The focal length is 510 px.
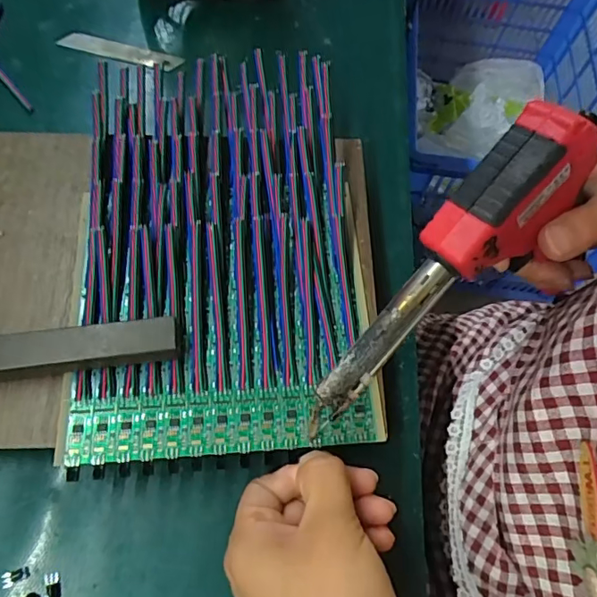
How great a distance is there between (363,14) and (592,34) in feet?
3.125

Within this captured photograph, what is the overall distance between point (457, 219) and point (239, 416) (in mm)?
145

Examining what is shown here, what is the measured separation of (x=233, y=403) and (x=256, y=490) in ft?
0.147

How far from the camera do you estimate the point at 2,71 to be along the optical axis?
39.1 cm

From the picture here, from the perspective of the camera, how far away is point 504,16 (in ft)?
3.936

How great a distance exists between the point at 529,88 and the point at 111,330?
1.417m

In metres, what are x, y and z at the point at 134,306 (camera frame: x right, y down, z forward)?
(-0.092, 0.005, 0.288)

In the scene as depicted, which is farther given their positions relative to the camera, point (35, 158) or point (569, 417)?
point (35, 158)

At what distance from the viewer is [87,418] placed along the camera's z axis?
0.856 ft

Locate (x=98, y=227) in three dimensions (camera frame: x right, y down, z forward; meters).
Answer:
(-0.114, -0.041, 0.292)

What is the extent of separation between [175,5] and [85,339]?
1.102 feet

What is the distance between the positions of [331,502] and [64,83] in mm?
368

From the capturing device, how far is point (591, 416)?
229 mm

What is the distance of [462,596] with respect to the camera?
0.314 m

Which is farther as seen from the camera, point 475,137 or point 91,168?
point 475,137

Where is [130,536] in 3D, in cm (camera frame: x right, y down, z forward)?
(-8.8, 12.5, 26.8)

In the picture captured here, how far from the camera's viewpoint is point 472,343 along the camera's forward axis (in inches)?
17.12

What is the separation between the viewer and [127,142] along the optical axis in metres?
0.316

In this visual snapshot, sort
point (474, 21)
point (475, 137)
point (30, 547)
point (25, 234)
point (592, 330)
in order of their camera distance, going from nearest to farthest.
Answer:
point (592, 330) < point (30, 547) < point (25, 234) < point (475, 137) < point (474, 21)

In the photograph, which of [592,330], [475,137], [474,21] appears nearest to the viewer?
[592,330]

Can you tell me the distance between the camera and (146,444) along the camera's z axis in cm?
25.7

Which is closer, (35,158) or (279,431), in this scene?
(279,431)

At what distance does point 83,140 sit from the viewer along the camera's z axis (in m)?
0.331
